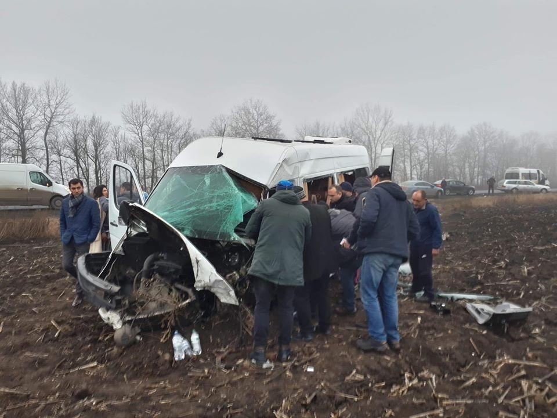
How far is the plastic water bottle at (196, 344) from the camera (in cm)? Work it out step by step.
Edges: (193, 329), (198, 355)
Physical size ≈ 27.5 cm
Size in pixels = √((198 - 193)² + (355 - 329)²) = 26 px
Focal length ≈ 400 px
Distance = focal length × physical size / size in pixels = 400 × 27.5 / 26 = 423.1 cm
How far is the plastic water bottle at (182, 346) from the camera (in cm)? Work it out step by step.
Edges: (177, 331), (180, 361)
Physical size ≈ 31.0 cm
Size in pixels = √((180 - 177)² + (361 - 331)²) = 30 px
Distance = focal length × physical size / size in pixels = 400 × 31.0 / 30 = 413.3 cm
